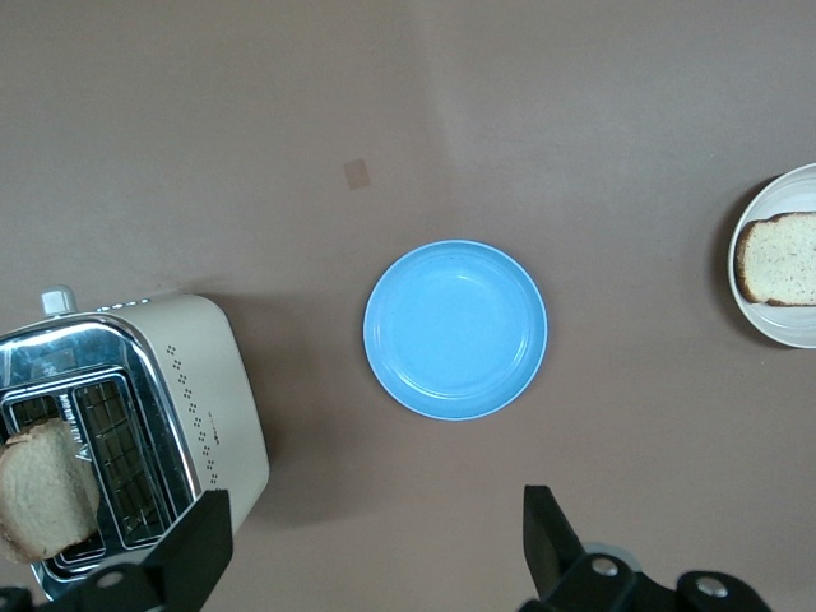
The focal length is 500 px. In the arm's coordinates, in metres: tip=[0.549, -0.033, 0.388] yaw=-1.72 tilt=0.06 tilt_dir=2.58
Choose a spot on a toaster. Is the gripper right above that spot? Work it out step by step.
Toaster: at (145, 381)
Going straight down, the gripper lands at: (411, 318)
Offset right in the image ≈ -0.203 m
Offset up in the image ≈ -0.018 m
Image right, in the arm's axes = (cos(yaw), sin(yaw)) = (cos(-1.72), sin(-1.72)) = (-0.149, -0.989)
Image up, in the arm's axes = (-sin(yaw), cos(yaw)) = (0.989, -0.149)
Move = offset right · image right + offset up · image up = -0.203 · (-0.149, -0.989) + (-0.018) · (0.989, -0.149) = (0.012, 0.203) m
Target = tip + move = (0.549, -0.033) + (0.012, 0.203) = (0.561, 0.170) m
Distance to move = √(0.012² + 0.203²) = 0.203 m
Lined up (within 0.02 m)? 0.203 ≥ 0.02, so no
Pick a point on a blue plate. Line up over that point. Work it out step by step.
Blue plate: at (454, 325)
Going straight down, the gripper lands at: (411, 318)
Offset right in the image ≈ 0.047 m
Offset up in the image ≈ -0.009 m
Image right, in the arm's axes = (cos(yaw), sin(yaw)) = (cos(-1.72), sin(-1.72)) = (-0.149, -0.989)
Image up, in the arm's axes = (-sin(yaw), cos(yaw)) = (0.989, -0.149)
Move = offset right · image right + offset up · image up = 0.047 · (-0.149, -0.989) + (-0.009) · (0.989, -0.149) = (-0.016, -0.045) m
Target = tip + move = (0.549, -0.033) + (-0.016, -0.045) = (0.533, -0.078) m
Distance to move = √((-0.016)² + (-0.045)²) = 0.048 m
Already lined up (within 0.02 m)? 0.048 ≥ 0.02, so no
